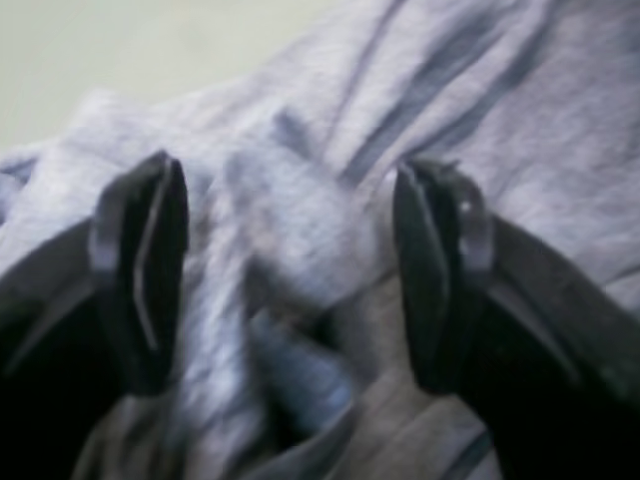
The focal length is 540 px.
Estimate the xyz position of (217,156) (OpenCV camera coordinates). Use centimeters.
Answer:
(-3.1, -2.5, 16.0)

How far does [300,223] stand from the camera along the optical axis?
154 millimetres

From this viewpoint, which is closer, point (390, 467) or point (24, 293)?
point (24, 293)

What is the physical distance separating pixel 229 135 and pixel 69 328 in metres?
0.106

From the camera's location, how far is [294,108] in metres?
0.191

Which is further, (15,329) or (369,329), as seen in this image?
(369,329)

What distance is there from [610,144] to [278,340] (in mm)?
178

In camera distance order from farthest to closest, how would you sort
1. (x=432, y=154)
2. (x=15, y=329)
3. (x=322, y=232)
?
(x=432, y=154), (x=322, y=232), (x=15, y=329)

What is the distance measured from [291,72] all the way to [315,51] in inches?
0.54

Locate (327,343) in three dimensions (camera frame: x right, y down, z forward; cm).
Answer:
(0.2, 2.8, 14.5)

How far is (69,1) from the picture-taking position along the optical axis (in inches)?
9.08

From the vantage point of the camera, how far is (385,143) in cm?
20.6

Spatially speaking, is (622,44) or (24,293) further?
(622,44)

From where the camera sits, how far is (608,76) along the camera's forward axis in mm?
253

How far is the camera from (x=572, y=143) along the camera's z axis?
0.233 meters

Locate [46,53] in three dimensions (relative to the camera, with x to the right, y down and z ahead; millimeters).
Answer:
(-113, -77, 217)

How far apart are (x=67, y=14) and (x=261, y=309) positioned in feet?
0.565

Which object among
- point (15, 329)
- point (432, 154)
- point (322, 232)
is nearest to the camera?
point (15, 329)

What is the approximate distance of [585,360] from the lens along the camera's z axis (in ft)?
0.204

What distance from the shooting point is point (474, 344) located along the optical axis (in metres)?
0.082

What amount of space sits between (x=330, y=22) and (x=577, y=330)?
0.195 meters

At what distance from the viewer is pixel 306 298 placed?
0.147 metres

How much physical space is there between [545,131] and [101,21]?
19.6cm
